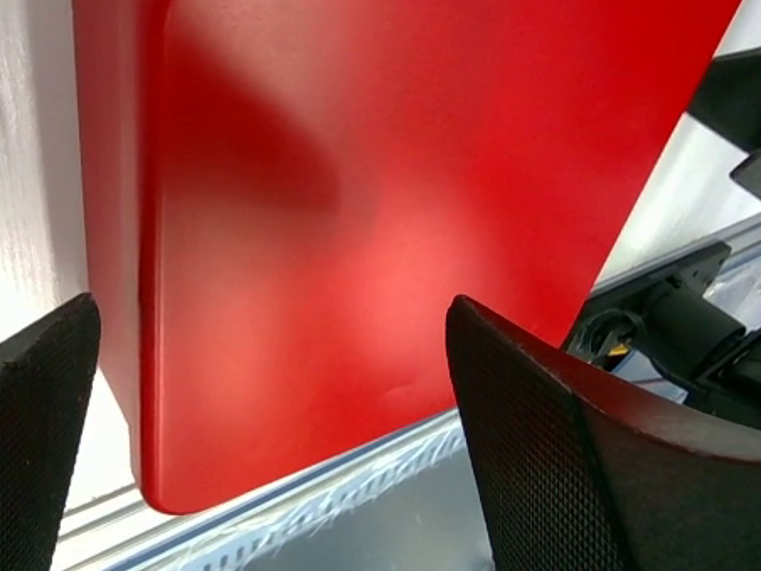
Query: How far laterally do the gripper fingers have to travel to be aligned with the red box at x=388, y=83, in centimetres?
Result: Should be 2.6 centimetres to the right.
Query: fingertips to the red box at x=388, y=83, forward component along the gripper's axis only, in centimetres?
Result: About 3.5 centimetres, forward only.
